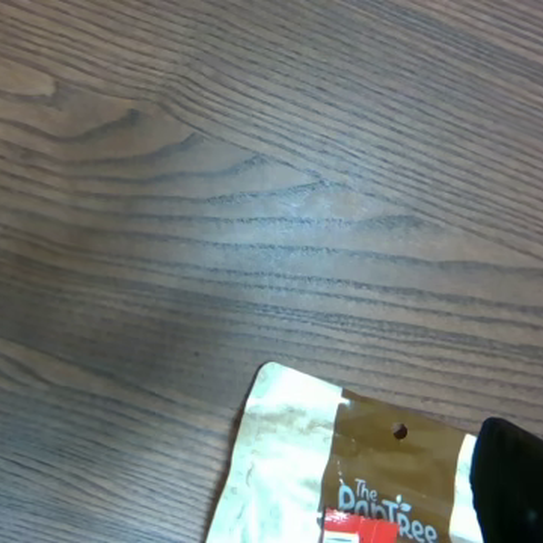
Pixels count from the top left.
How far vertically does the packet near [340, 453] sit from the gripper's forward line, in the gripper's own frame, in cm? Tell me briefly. A correction of 11.0 centimetres down.
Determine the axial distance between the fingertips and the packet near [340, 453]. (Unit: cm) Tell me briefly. Still 10.3 centimetres.
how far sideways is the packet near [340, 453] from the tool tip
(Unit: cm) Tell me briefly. Estimate: 6.5 centimetres to the right.
